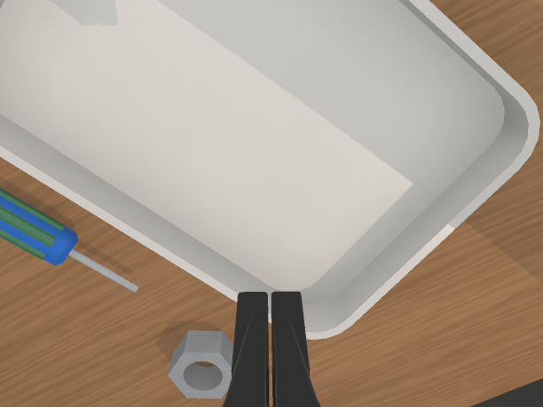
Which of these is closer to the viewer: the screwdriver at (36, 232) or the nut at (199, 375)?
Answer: The screwdriver
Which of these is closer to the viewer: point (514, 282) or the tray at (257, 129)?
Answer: The tray at (257, 129)
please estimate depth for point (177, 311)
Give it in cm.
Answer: 31 cm
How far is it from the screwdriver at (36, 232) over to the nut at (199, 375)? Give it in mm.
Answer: 139 mm
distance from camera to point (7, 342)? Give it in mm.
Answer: 323 mm
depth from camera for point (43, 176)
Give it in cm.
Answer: 24 cm
